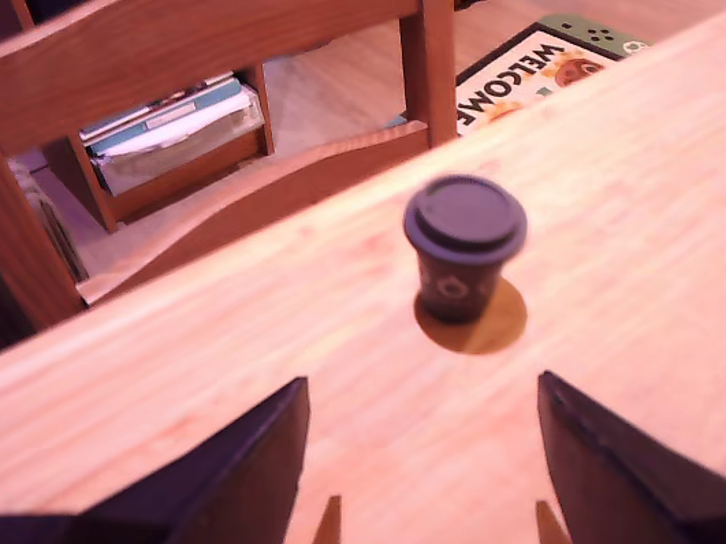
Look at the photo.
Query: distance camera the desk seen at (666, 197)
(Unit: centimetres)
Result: Depth: 23.8 centimetres.
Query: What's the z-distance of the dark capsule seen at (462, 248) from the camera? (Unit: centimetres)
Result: 16.9 centimetres.
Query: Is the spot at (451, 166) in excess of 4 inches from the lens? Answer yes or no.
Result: yes
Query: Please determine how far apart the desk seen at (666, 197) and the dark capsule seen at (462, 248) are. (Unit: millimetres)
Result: It's about 118 millimetres.
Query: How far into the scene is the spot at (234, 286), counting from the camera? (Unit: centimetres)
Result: Estimated at 21.3 centimetres.
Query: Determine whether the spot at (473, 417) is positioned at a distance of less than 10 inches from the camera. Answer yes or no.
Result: yes
